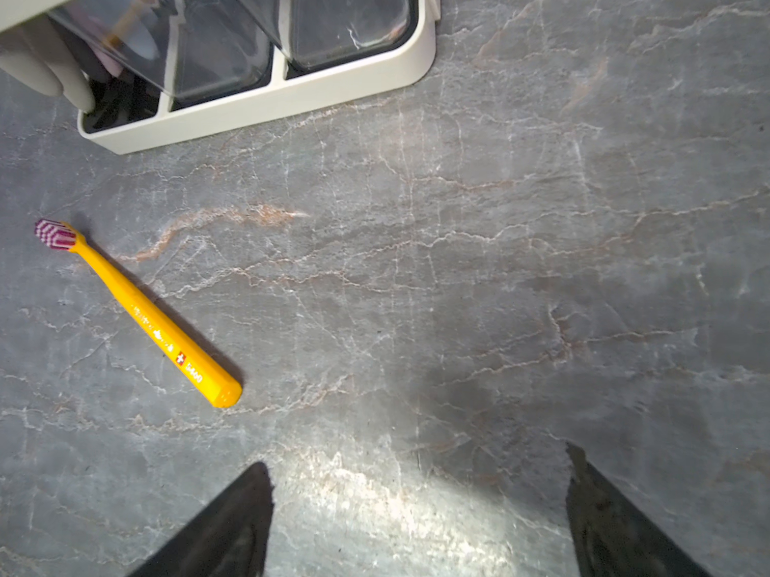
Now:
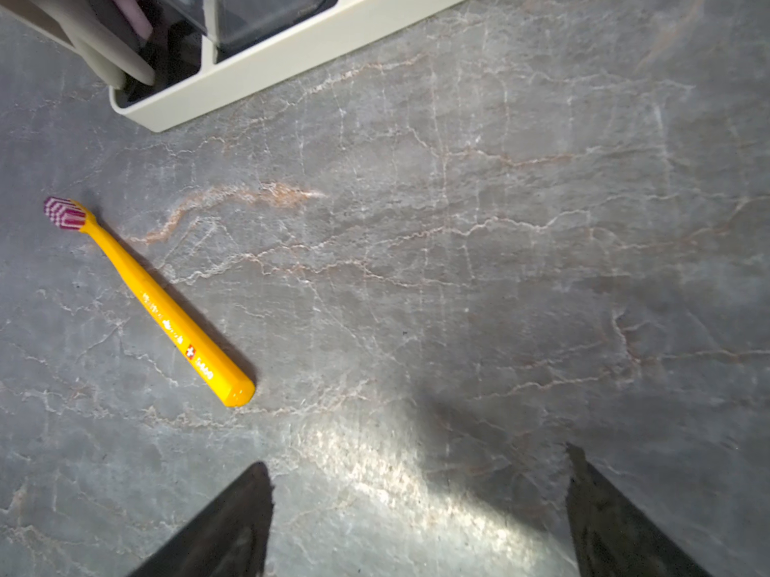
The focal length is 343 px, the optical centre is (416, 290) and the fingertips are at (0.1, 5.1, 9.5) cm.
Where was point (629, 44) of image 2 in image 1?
[553, 95]
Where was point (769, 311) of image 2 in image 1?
[664, 299]
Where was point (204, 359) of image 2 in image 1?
[194, 364]
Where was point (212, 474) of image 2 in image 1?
[198, 474]
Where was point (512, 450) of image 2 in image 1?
[472, 427]
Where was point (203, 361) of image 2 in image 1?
[193, 366]
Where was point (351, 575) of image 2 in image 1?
[332, 555]
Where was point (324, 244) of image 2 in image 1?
[307, 258]
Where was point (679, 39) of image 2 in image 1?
[590, 92]
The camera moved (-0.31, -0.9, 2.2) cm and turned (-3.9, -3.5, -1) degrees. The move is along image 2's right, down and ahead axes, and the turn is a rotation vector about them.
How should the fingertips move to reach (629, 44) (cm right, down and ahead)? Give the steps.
Match in image 1: (553, 95)
Lens distortion: small
Corrected for the turn = (553, 95) rotated by (3.9, 3.5, 1) degrees = (588, 60)
Shift in x = 588 − 629 = -41 px
Pixels from centre = 588 − 416 = 172 px
Depth = (focal length × move right − pixels from centre × move ahead) ÷ shift = (343 × (-0.31) − 172 × 2.2) ÷ (-41) = (-106.33 − 378.4) ÷ (-41) = -484.73 ÷ (-41) = 11.8 cm
Right of the camera ≈ 7.3 cm
Down from the camera ≈ -7.9 cm
Offset = (right, down, depth) − fingertips = (7.3, -7.9, 11.8) − (0.1, 5.1, 9.5) = (7.2, -13.0, 2.3) cm
Between the fingers? no
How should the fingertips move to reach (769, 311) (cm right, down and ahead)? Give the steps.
Match in image 1: (664, 299)
Lens distortion: small
Corrected for the turn = (664, 299) rotated by (3.9, 3.5, 1) degrees = (697, 280)
Shift in x = 697 − 769 = -72 px
Pixels from centre = 697 − 416 = 281 px
Depth = (focal length × move right − pixels from centre × move ahead) ÷ shift = (343 × (-0.31) − 281 × 2.2) ÷ (-72) = (-106.33 − 618.2) ÷ (-72) = -724.53 ÷ (-72) = 10.1 cm
Right of the camera = (x − centre x) × depth ÷ focal length = (769 − 416) × 10.1 ÷ 343 = 10.4 cm
Down from the camera = (y − centre y) × depth ÷ focal length = (311 − 290) × 10.1 ÷ 343 = 0.6 cm
Offset = (right, down, depth) − fingertips = (10.4, 0.6, 10.1) − (0.1, 5.1, 9.5) = (10.3, -4.5, 0.6) cm
Between the fingers? no
